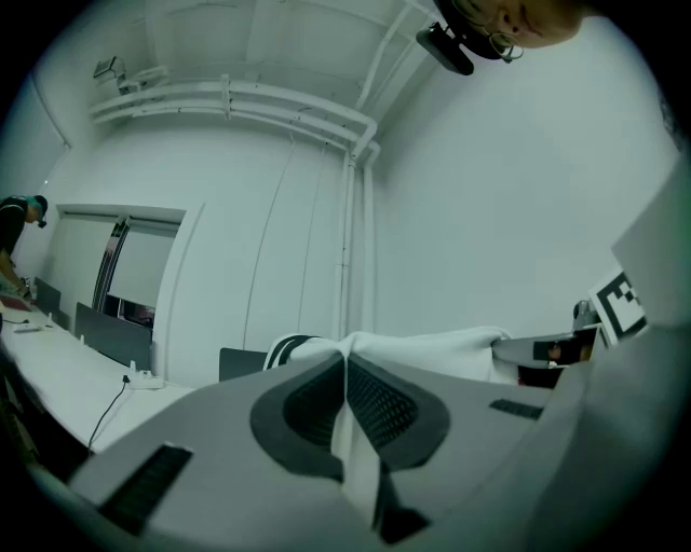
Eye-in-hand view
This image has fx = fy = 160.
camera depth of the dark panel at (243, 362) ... 67 centimetres.
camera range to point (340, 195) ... 120 centimetres.
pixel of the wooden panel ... Not in frame.
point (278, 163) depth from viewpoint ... 111 centimetres.
